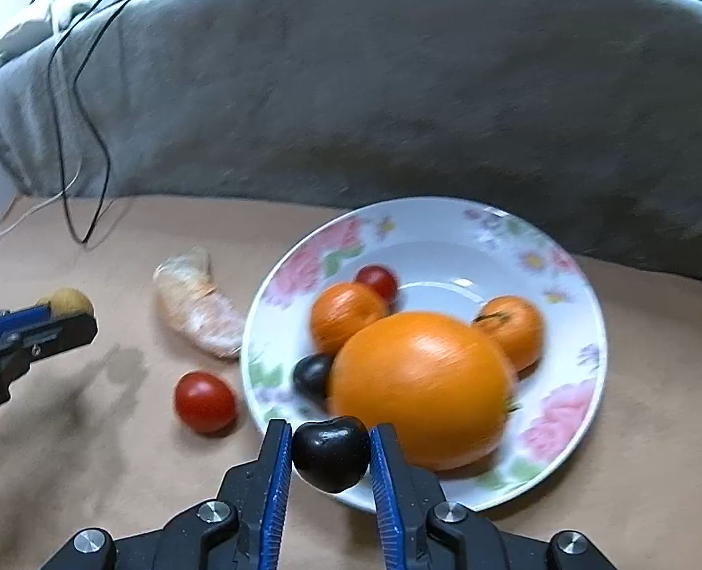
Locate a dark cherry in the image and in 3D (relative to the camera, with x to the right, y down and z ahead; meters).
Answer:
(331, 453), at (-0.005, 0.046, 0.106)

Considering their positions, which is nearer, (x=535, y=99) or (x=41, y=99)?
(x=535, y=99)

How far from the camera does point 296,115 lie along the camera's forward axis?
25.1cm

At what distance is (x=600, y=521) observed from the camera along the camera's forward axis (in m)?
0.135

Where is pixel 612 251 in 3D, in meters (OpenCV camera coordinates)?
(0.178, -0.028, 0.238)

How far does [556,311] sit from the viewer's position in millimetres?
189

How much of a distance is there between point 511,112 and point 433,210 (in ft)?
0.250

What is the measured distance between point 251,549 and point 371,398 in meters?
0.083

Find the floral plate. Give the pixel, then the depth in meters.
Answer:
(572, 284), 0.189 meters

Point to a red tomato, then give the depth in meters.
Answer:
(205, 403), 0.181 meters

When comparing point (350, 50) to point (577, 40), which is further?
point (350, 50)

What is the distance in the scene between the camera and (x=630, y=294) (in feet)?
0.722

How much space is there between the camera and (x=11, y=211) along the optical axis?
405mm

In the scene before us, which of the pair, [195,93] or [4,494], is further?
[195,93]

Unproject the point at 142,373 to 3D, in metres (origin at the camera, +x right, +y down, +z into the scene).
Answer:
(-0.126, 0.052, 0.222)

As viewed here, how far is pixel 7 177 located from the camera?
39.3cm

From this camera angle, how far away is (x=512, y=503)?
15.0 cm

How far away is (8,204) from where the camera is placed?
1.329 ft

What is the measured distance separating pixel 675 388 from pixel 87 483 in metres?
0.334

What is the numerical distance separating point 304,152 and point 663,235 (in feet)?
0.816
